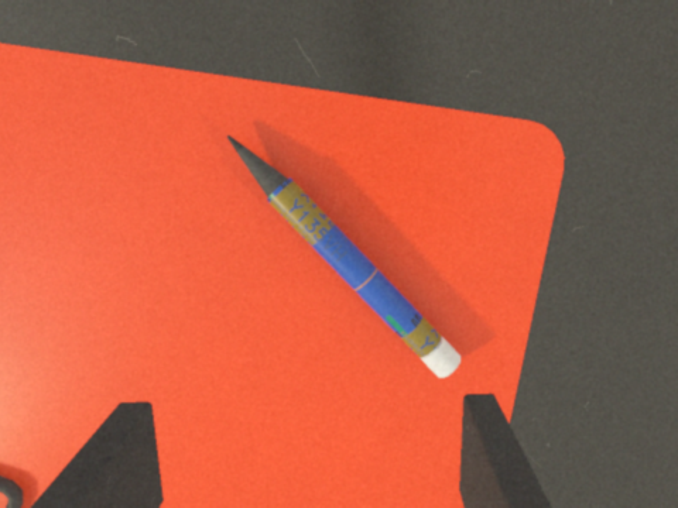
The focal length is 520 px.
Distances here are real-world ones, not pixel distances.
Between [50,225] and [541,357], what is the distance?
0.724 feet

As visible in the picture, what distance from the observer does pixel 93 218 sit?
228mm

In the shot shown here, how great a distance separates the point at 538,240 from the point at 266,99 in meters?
0.13

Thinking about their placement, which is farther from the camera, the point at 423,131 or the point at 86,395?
the point at 86,395

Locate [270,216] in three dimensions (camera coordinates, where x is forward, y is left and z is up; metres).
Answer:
(0.221, 0.028, 0.016)

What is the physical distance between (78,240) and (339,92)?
128 millimetres

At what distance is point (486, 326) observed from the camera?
0.22 meters

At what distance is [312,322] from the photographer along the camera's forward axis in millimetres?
229

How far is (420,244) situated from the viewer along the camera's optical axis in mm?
218

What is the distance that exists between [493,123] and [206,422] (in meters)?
0.18

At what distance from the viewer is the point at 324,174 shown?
0.21m

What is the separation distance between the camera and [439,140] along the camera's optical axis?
208mm

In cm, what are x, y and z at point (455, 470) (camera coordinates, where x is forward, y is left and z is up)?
(23.9, -5.5, -10.2)

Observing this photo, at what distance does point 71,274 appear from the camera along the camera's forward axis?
23.5 cm

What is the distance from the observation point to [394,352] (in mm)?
229

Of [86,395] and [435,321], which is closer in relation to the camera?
[435,321]

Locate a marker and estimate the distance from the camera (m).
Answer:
(351, 264), 0.209 m
